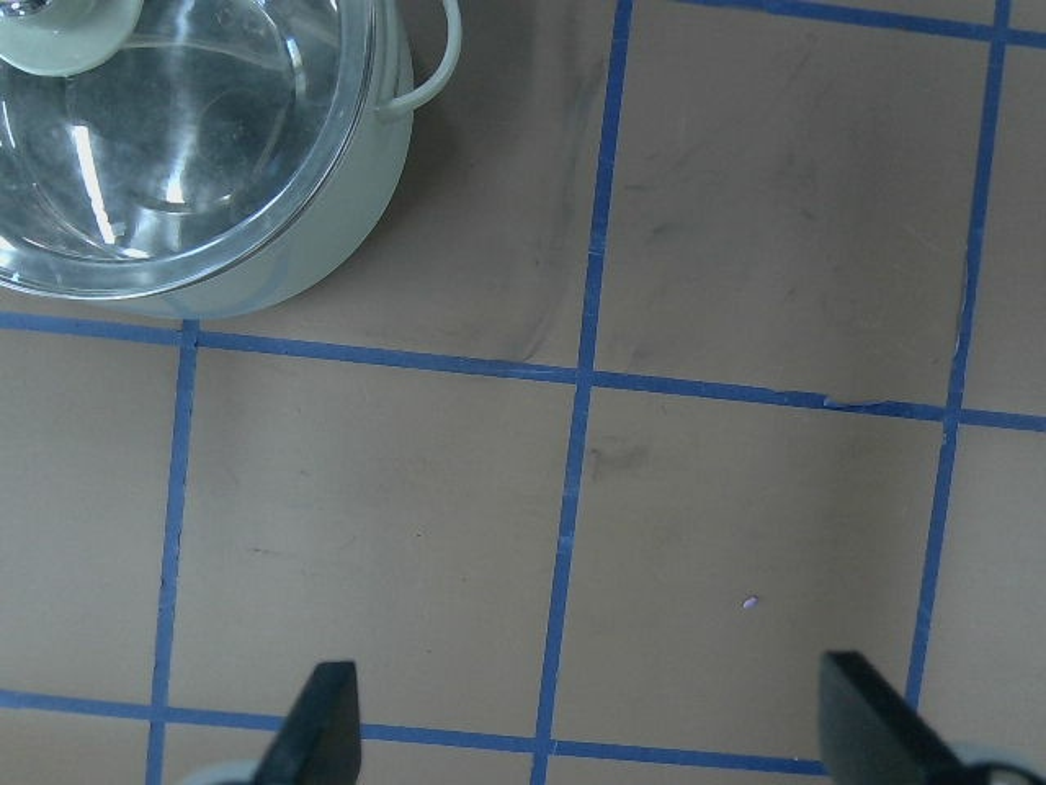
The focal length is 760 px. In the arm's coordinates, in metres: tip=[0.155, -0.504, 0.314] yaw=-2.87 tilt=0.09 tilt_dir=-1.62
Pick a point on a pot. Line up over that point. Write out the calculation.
Pot: pixel (368, 197)
Spot straight below the gripper: (535, 480)
Offset right in the picture ≈ -0.085 m
Offset up in the picture ≈ 0.158 m
Picture right, in the arm's axes = (cos(yaw), sin(yaw)) = (cos(-2.87), sin(-2.87)) = (-0.963, -0.268)
Picture up, in the arm's axes = (-sin(yaw), cos(yaw)) = (0.268, -0.963)
Move = offset right * picture right + offset up * picture up = -0.085 * (-0.963, -0.268) + 0.158 * (0.268, -0.963) = (0.124, -0.129) m
Goal = tip + move = (0.155, -0.504) + (0.124, -0.129) = (0.279, -0.633) m
Length of the move = sqrt(0.124^2 + (-0.129)^2) = 0.179 m
Lined up before moving (within 0.02 m)? 0.179 >= 0.02, so no
